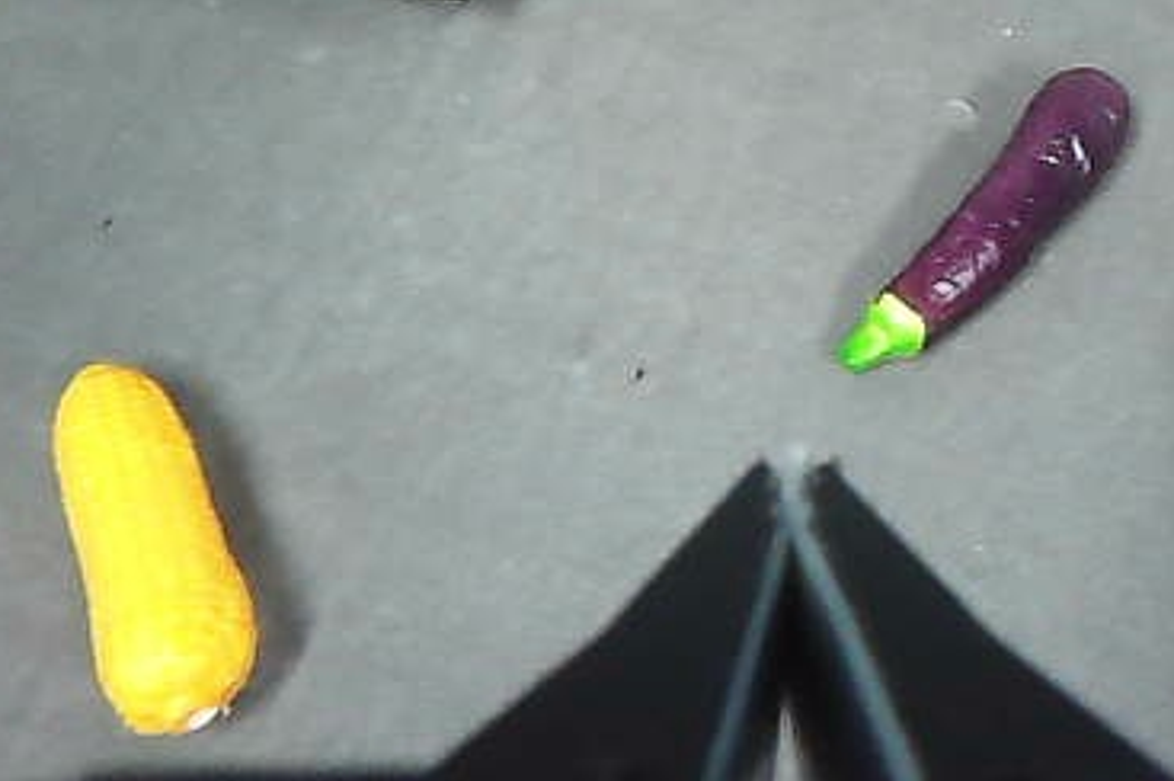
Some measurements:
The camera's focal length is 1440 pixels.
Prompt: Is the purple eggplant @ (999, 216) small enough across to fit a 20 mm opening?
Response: No

